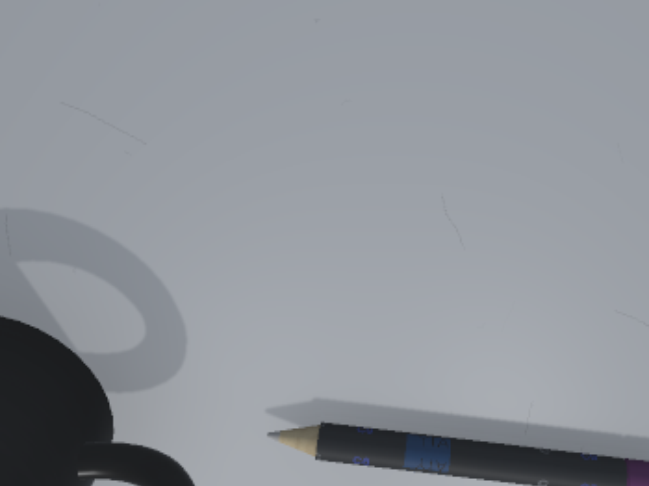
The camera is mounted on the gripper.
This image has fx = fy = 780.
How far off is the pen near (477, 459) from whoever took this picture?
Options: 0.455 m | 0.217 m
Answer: 0.217 m
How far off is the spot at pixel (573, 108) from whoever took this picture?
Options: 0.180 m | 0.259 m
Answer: 0.180 m
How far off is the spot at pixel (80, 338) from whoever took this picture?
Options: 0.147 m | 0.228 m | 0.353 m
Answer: 0.228 m
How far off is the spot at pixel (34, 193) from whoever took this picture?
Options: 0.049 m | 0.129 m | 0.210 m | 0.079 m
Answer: 0.210 m
